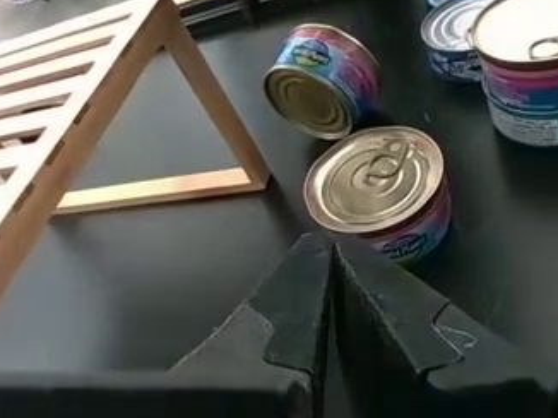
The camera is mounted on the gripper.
Q1. Tell me if the gold lid seen at [373, 177] would slide into a 6 cm opening without touching the sides.
A1. no

Q2. Before the grasp: does the gold-lidded can seen at [320, 83] fit within a 10 cm grip aperture?
A2. yes

Q3. What distance is the gold lid seen at [373, 177] from the camera at? Measure in cm. Number only.
A3. 33.9

Q4. Checking: how far is the gold-lidded can seen at [320, 83] from my camera right now? Measure in cm. Number only.
A4. 38.7

Q5. If you measured straight from the gold lid seen at [373, 177] to the gold-lidded can seen at [320, 83] with a ruler, what would you get? Measure in cm. Number only.
A5. 8.5

